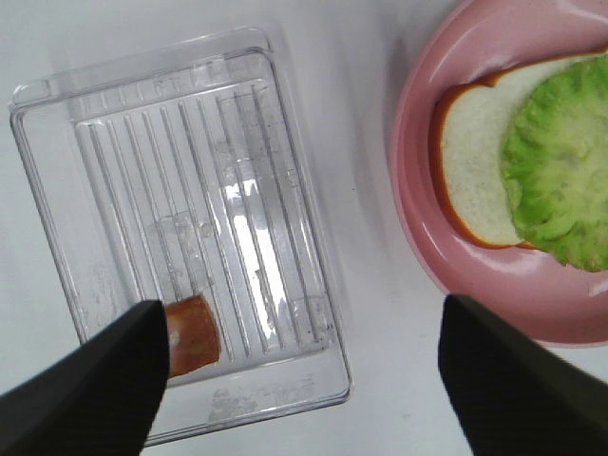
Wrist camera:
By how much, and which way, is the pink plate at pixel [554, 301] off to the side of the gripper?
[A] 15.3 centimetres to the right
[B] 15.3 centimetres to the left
[A] 15.3 centimetres to the right
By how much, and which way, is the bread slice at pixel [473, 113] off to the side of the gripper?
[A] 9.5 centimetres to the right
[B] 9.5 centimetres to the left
[A] 9.5 centimetres to the right
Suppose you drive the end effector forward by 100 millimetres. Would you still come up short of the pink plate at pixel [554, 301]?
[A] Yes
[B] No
[A] Yes
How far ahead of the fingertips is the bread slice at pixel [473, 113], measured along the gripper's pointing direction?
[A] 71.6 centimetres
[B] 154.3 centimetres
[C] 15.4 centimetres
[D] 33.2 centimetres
[C] 15.4 centimetres
